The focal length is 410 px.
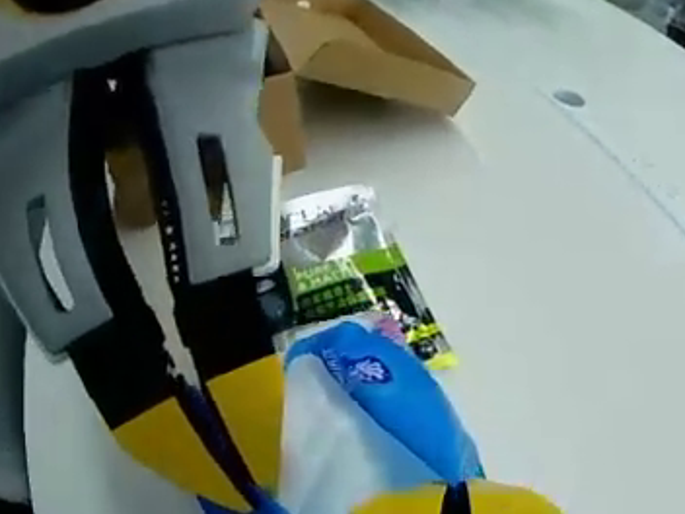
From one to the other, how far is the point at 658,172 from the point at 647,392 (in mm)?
258

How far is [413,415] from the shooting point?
4.99 inches

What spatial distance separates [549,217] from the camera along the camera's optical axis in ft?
0.941

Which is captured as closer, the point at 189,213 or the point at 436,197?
the point at 189,213

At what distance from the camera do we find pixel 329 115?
394 millimetres

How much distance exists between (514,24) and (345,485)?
724mm

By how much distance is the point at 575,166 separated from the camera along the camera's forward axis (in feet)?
1.069

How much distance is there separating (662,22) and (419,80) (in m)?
3.309

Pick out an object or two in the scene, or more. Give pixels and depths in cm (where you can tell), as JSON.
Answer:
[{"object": "white table", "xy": [666, 347], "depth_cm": 20.5}, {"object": "brown shoe box", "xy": [351, 41]}]

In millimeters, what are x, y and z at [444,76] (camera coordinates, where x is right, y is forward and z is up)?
(76, 311, 152)

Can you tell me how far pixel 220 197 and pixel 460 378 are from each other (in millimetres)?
171

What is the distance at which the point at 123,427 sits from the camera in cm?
8.4

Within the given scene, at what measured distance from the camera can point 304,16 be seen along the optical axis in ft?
1.583

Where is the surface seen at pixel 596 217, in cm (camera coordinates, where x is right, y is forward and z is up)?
(20.2, 28.5, 3.7)

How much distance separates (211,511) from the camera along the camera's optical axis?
11.3 centimetres

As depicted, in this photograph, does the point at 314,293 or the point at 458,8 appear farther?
the point at 458,8

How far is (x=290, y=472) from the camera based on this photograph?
119 mm

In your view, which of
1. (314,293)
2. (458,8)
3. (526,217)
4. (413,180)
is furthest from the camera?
(458,8)
